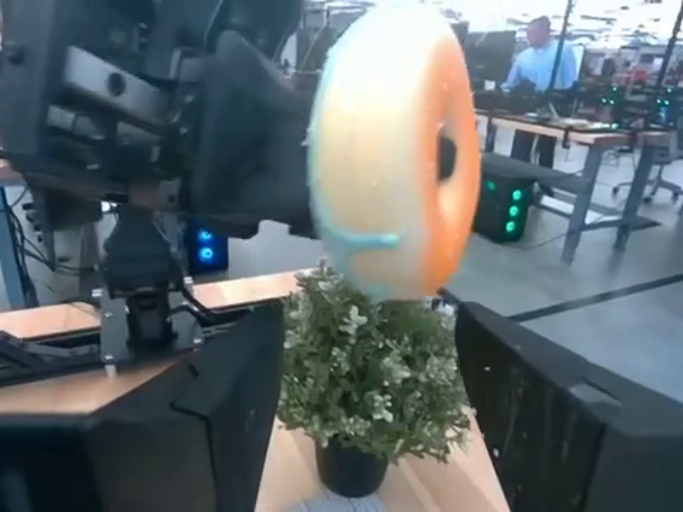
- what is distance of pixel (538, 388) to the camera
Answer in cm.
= 7.5
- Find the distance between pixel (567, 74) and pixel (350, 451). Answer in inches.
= 165.5
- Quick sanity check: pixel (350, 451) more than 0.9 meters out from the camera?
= no
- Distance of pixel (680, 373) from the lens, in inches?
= 91.0
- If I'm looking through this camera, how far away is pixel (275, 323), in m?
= 0.101
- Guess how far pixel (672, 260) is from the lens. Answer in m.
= 3.656
